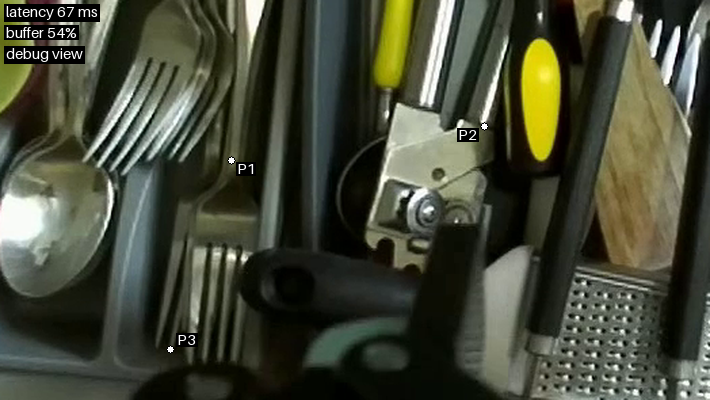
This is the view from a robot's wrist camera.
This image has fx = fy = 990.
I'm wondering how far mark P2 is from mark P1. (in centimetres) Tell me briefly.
~11.1cm
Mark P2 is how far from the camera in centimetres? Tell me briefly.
Roughly 42.3cm.
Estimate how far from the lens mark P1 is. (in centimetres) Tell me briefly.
It's about 45.0cm away.
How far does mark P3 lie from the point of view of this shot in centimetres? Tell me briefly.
45.6cm.
